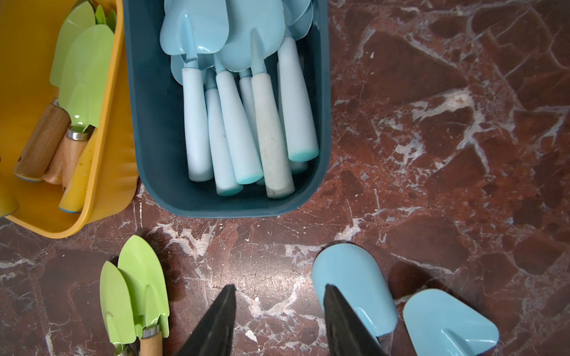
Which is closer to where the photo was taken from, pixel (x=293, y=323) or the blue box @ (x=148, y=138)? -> The closer one is the blue box @ (x=148, y=138).
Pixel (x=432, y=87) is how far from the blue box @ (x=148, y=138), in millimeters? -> About 270 mm.
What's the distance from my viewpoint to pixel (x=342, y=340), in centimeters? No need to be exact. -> Depth: 7 cm.
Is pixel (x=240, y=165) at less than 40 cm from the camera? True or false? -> true
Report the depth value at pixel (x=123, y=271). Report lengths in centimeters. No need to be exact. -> That's 25 cm.
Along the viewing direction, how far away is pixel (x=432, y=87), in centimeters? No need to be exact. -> Roughly 19 cm from the viewpoint.
